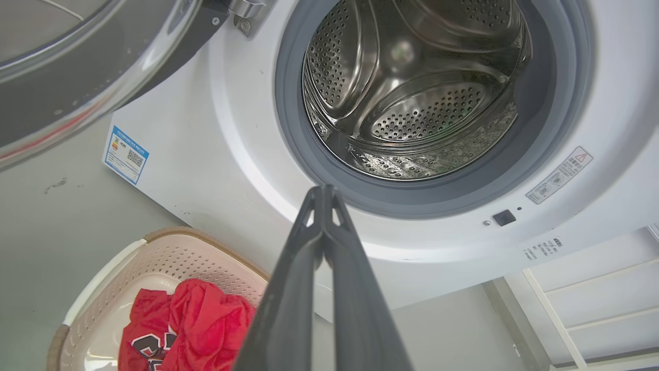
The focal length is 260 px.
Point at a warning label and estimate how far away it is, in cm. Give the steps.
Position in the image: (579, 158)
Opposite edges: (533, 201), (586, 152)
Span in pixels = sqrt((586 - 533)^2 + (201 - 152)^2) = 72 px
Actual span ≈ 8.0 cm
Depth = focal length * actual span / span in pixels = 260 * 8.0 / 72 = 28.9 cm
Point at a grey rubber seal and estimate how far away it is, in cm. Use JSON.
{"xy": [552, 85], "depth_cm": 25.2}
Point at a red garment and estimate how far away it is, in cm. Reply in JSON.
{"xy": [200, 317], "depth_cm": 36.1}
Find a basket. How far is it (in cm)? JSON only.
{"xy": [177, 255], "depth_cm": 41.8}
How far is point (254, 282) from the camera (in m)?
0.441
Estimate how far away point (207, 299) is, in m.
0.376
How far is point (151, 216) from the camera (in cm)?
50.1
